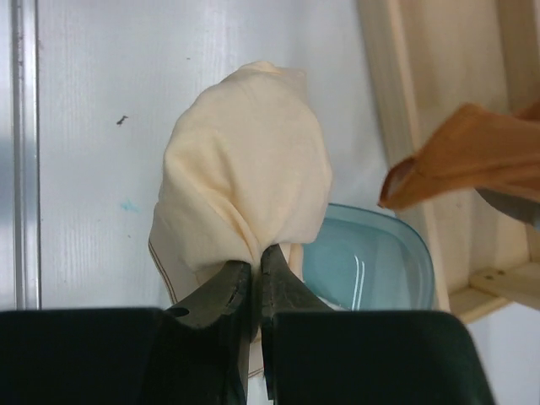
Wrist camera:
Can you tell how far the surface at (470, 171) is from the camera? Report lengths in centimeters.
18.7
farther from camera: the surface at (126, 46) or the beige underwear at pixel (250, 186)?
surface at (126, 46)
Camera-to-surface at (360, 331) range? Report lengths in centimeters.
3.3
